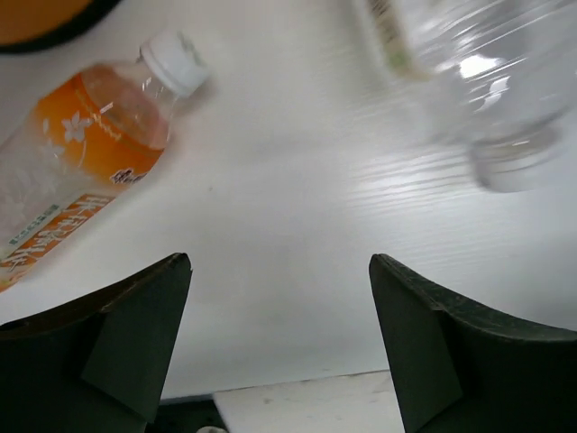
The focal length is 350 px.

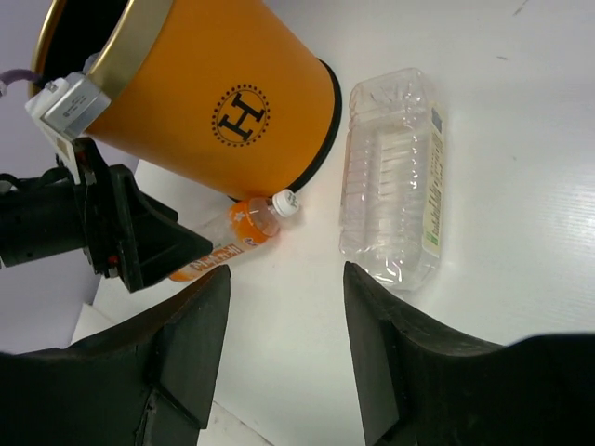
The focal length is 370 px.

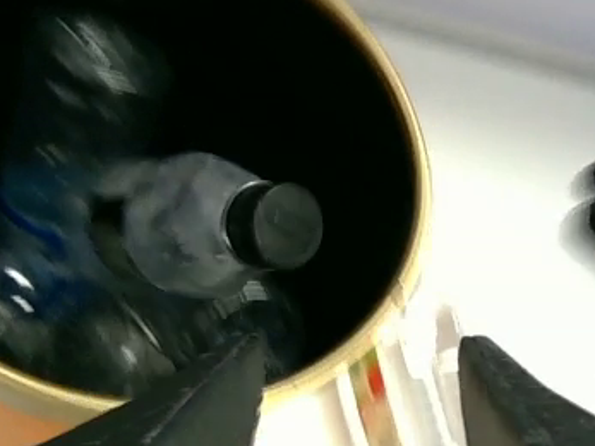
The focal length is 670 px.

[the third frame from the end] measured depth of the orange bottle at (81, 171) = 172 millimetres
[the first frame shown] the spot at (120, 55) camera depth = 206 millimetres
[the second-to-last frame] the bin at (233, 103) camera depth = 349 millimetres
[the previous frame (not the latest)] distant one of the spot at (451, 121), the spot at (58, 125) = the spot at (451, 121)
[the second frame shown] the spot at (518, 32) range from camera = 351 millimetres
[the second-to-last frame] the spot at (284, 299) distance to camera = 439 millimetres
